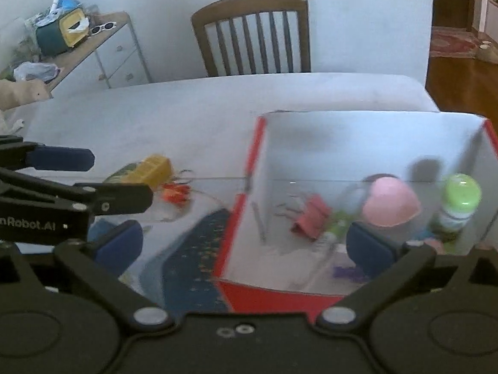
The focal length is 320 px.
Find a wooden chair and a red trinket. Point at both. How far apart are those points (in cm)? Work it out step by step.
Wooden chair: at (253, 33), depth: about 125.1 cm
Red trinket: at (176, 191), depth: about 43.5 cm
Gap in the image plane: about 55.2 cm
Depth gap = 125.1 - 43.5 = 81.6 cm
Distance = sqrt(gap in the image plane^2 + depth gap^2) = sqrt(55.2^2 + 81.6^2) = 98.5 cm
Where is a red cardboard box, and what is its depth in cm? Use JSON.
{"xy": [497, 215], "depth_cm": 25.6}
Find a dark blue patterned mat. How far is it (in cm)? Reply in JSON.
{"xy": [193, 260], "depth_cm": 36.3}
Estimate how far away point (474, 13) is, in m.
2.215
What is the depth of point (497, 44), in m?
2.018
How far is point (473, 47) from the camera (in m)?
2.112
